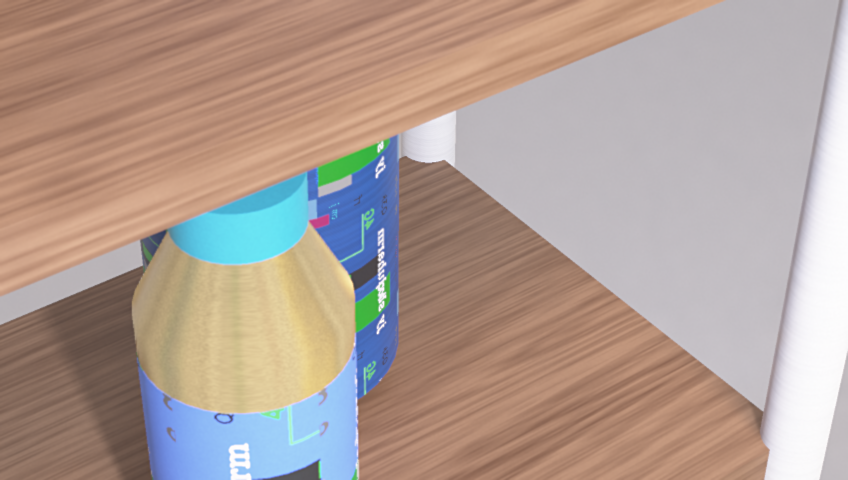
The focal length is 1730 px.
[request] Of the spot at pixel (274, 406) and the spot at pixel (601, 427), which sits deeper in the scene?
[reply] The spot at pixel (601, 427)
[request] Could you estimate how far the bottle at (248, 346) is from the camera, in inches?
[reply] 14.2 in
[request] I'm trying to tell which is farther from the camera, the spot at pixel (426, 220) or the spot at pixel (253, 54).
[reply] The spot at pixel (426, 220)
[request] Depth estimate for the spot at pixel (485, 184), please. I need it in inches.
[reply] 89.9 in
